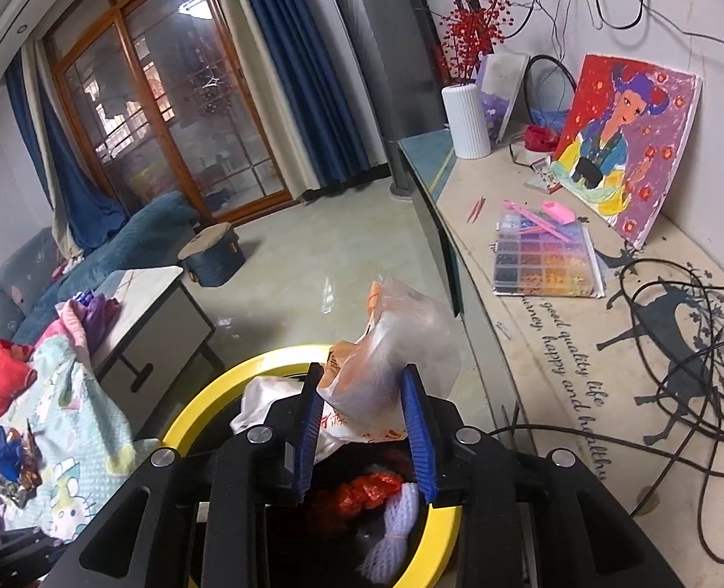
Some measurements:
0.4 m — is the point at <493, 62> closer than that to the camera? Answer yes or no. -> No.
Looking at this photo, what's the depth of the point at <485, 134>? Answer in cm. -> 72.1 cm.
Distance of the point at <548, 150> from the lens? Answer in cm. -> 58.2 cm.
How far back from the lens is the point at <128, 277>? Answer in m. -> 0.986 m.
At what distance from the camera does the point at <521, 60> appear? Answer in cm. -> 62.6 cm.
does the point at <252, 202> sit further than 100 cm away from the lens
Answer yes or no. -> Yes.
